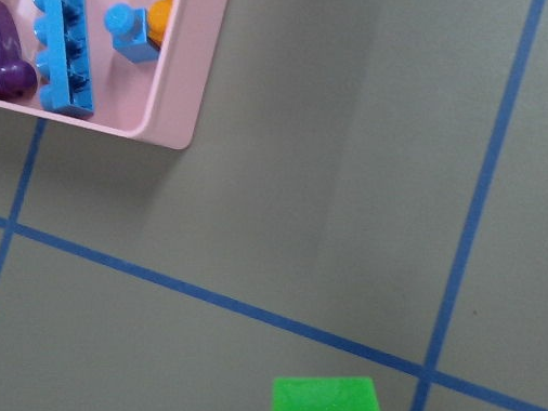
Q1. the depth at point [209, 387], in millimetres?
A1. Approximately 424 millimeters

Q2. Point [342, 184] — depth, in millimetres?
A2. Approximately 415 millimeters

Q3. Depth reading at point [474, 203], in millimetres?
A3. Approximately 389 millimeters

Q4. Say the depth of point [122, 173]. Give it in millimetres.
A4. Approximately 461 millimeters

Q5. How far does point [41, 313] lie from the point of view of this shot, in millimetres?
A5. Approximately 466 millimeters

Q6. Give me the range from the camera to point [333, 279]. Give it in millimetres.
A6. Approximately 409 millimeters

Q7. Tell me the distance from the viewpoint to point [403, 331]. Give it in millimetres.
A7. Approximately 393 millimeters

